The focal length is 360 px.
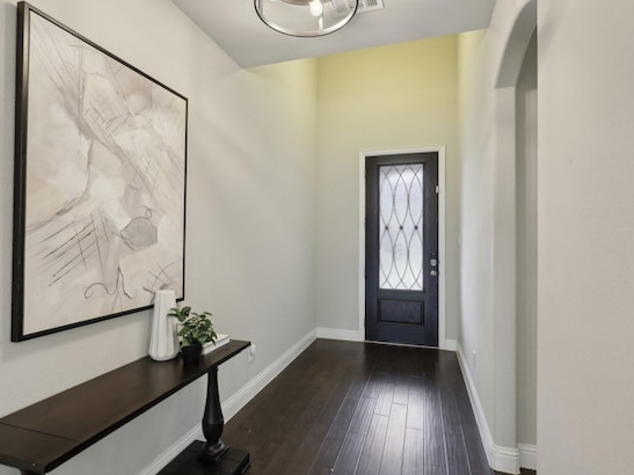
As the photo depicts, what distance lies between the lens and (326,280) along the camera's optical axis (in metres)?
4.59

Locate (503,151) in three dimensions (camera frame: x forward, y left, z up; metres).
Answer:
(2.01, -1.03, 0.48)

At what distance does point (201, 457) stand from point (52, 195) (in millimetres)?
1592

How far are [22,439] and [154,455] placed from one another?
97cm

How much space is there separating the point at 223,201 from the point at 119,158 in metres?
0.93

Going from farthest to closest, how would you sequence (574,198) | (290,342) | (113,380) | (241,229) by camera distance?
(290,342), (241,229), (113,380), (574,198)

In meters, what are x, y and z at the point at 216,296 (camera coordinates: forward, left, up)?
(2.42, 0.68, -0.40)

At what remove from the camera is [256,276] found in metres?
2.99

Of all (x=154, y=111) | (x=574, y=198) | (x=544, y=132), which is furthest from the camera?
(x=154, y=111)

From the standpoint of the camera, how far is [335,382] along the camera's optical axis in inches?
127

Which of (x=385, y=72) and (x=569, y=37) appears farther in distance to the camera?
(x=385, y=72)

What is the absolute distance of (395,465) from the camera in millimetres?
2077

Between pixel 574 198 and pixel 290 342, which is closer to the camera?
pixel 574 198

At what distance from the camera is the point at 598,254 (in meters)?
0.85

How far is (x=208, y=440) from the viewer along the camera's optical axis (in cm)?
202

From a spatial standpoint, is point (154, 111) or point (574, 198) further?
point (154, 111)

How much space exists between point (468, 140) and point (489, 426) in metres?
2.27

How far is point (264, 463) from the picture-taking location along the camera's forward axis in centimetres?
207

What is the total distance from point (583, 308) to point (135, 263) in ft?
5.76

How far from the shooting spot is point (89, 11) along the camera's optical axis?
151cm

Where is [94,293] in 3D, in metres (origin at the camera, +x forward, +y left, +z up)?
(1.52, 0.96, -0.24)

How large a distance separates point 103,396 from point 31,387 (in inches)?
9.7

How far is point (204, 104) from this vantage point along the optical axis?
90.2 inches
